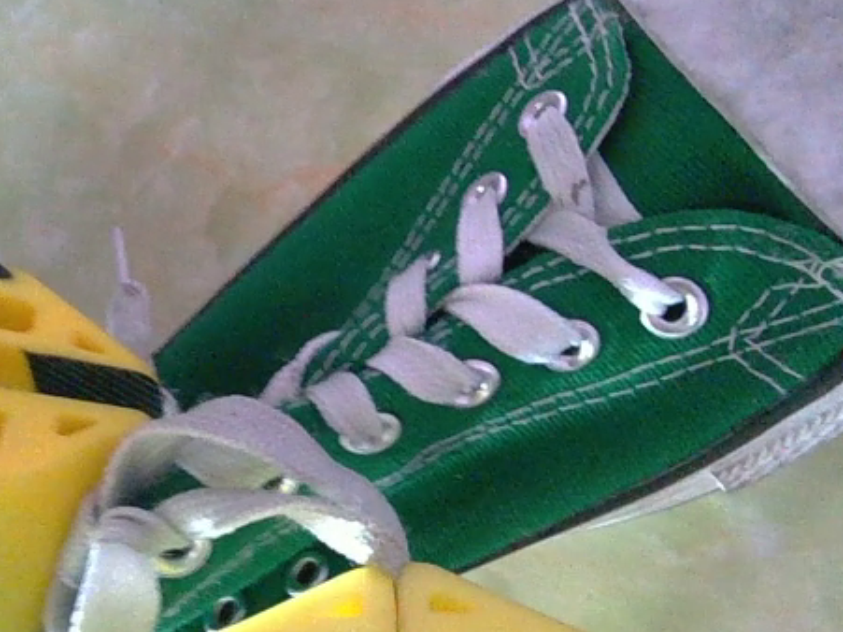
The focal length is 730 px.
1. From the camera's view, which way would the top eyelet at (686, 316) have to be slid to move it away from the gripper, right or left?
Right.
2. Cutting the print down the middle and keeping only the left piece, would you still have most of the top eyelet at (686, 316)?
No.
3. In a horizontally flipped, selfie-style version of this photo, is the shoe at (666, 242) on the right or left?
Left.
